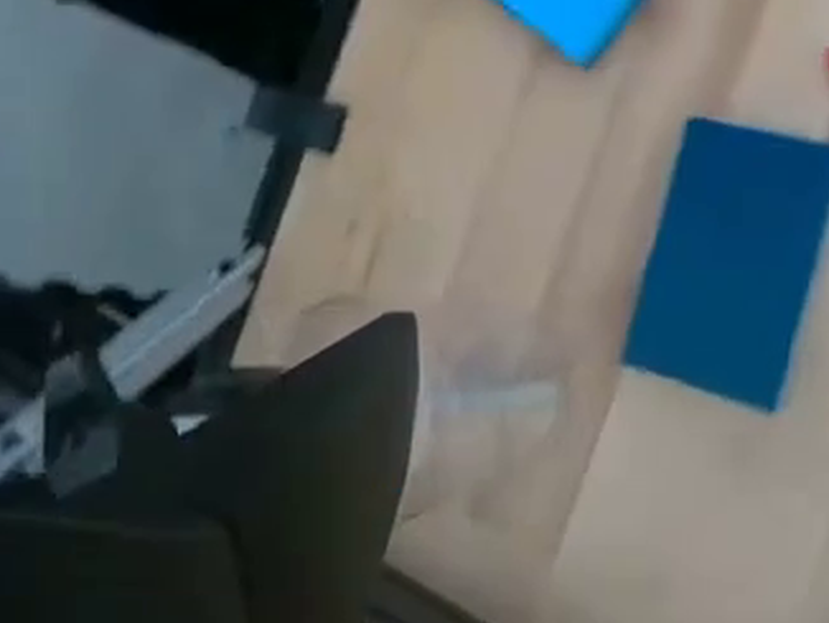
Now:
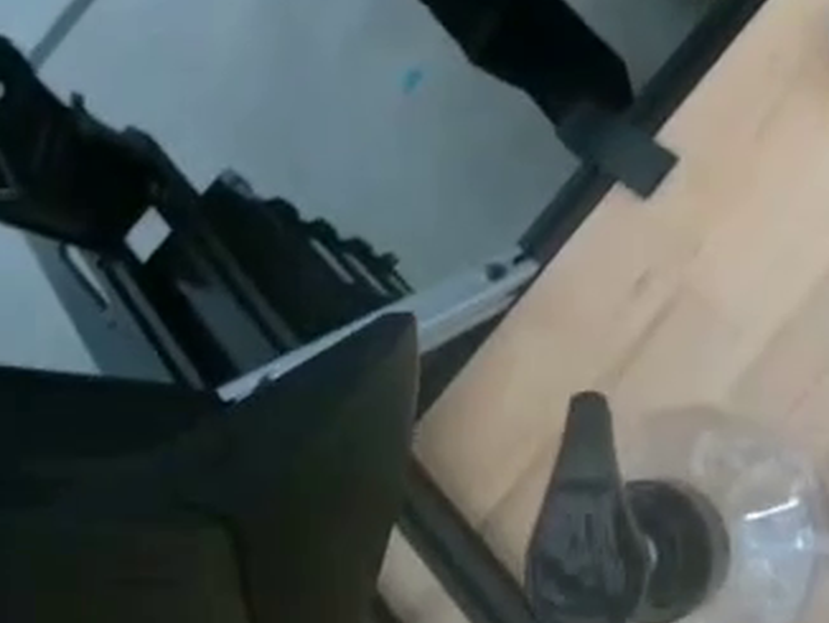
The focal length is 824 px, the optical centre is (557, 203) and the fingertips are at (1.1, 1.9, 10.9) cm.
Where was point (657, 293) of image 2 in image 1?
[367, 229]
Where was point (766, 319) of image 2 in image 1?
[460, 215]
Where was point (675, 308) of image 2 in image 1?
[385, 236]
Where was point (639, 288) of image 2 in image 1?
[351, 231]
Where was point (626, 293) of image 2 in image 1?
[343, 240]
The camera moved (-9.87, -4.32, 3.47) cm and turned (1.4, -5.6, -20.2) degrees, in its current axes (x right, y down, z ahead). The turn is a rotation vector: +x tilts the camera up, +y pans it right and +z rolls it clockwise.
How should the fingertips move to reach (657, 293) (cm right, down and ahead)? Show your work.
Match in image 1: (367, 229)
Lens distortion: small
Corrected for the turn = (367, 229) rotated by (-1.4, 5.6, 20.2) degrees = (448, 196)
Disparity in x = 448 - 657 = -209 px
Pixels from centre = 448 - 557 = -109 px
Depth = (focal length * move right - pixels from centre * move ahead) / disparity = (824 * (-9.87) - (-109) * 3.47) / (-209) = (-8132.88 - (-378.23)) / (-209) = -7754.65 / (-209) = 37.1 cm
Right of the camera = (x - centre x) * depth / focal length = (657 - 557) * 37.1 / 824 = 4.5 cm
Down from the camera = (y - centre y) * depth / focal length = (293 - 203) * 37.1 / 824 = 4.1 cm
From the fingertips = (right, down, depth) - fingertips = (4.5, 4.1, 37.1) - (1.1, 1.9, 10.9) = (3.4, 2.2, 26.2) cm
If I closed now, would that point be between the fingertips? no
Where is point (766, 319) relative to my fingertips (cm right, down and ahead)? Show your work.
Match in image 1: (460, 215)
Lens distortion: small
Corrected for the turn = (460, 215) rotated by (-1.4, 5.6, 20.2) degrees = (538, 215)
Disparity in x = 538 - 766 = -228 px
Pixels from centre = 538 - 557 = -19 px
Depth = (focal length * move right - pixels from centre * move ahead) / disparity = (824 * (-9.87) - (-19) * 3.47) / (-228) = (-8132.88 - (-65.93)) / (-228) = -8066.95 / (-228) = 35.4 cm
Right of the camera = (x - centre x) * depth / focal length = (766 - 557) * 35.4 / 824 = 9.0 cm
Down from the camera = (y - centre y) * depth / focal length = (319 - 203) * 35.4 / 824 = 5.0 cm
From the fingertips = (right, down, depth) - fingertips = (9.0, 5.0, 35.4) - (1.1, 1.9, 10.9) = (7.9, 3.1, 24.5) cm
If I closed now, would that point be between the fingertips? no
